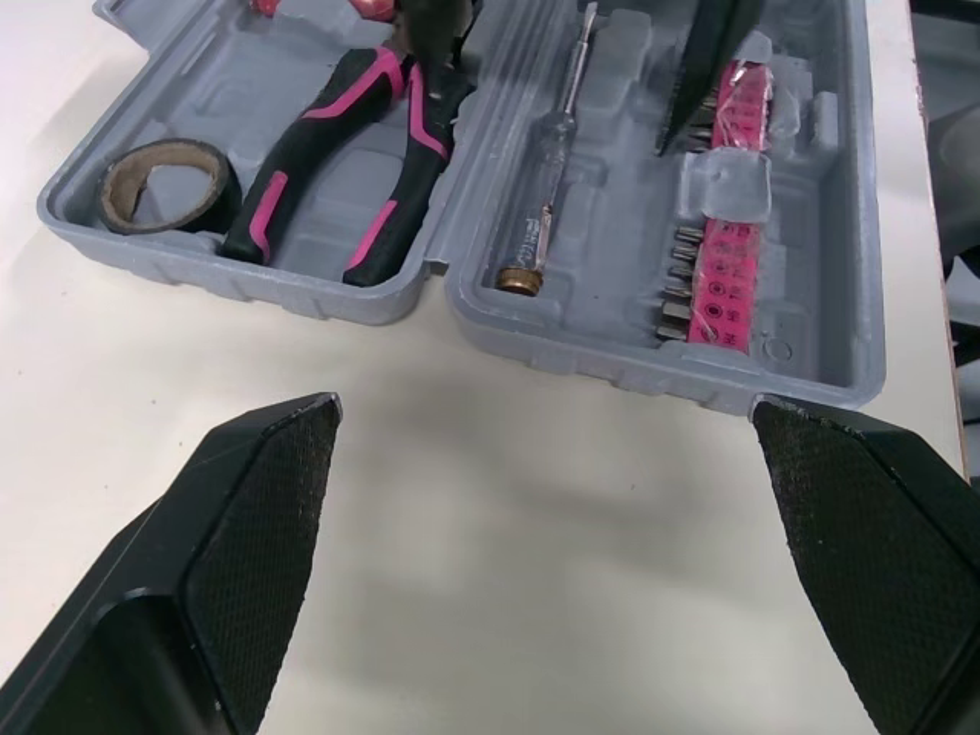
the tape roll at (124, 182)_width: 4.4 cm
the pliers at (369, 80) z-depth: 21.0 cm
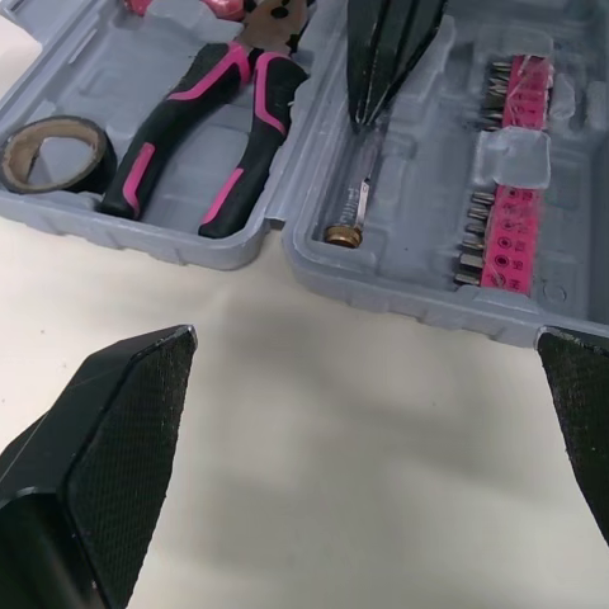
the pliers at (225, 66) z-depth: 21.2 cm
